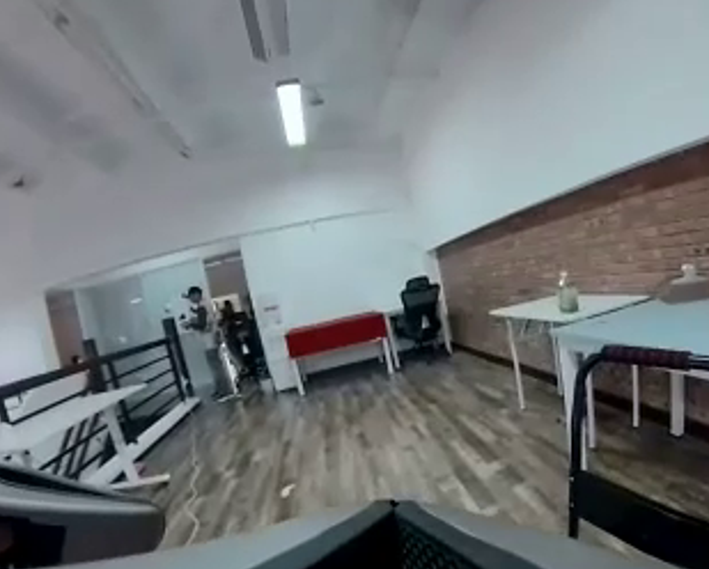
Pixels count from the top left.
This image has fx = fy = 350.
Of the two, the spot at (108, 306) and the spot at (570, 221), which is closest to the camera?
the spot at (570, 221)
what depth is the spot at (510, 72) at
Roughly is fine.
2.1 m
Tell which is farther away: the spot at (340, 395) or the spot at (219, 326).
the spot at (219, 326)
